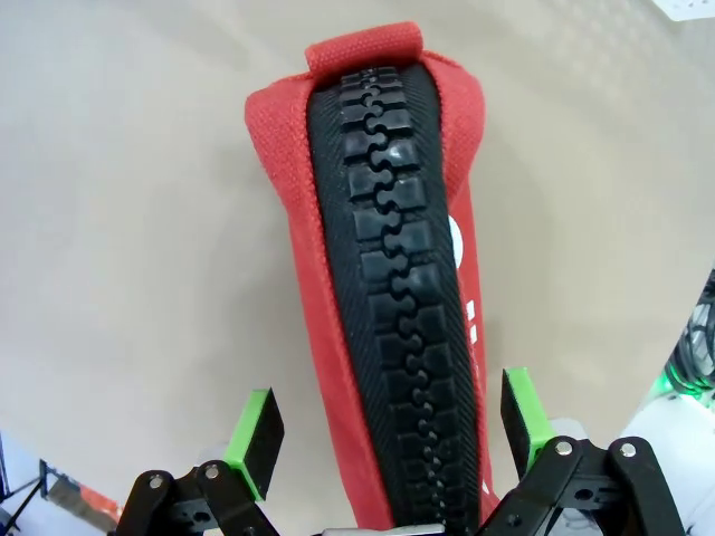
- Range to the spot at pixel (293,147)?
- roughly 0.085 meters
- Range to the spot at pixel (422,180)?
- roughly 0.078 meters
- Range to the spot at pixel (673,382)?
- roughly 0.349 meters
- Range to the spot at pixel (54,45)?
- roughly 0.140 meters
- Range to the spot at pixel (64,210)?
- roughly 0.163 meters
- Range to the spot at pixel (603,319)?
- roughly 0.198 meters
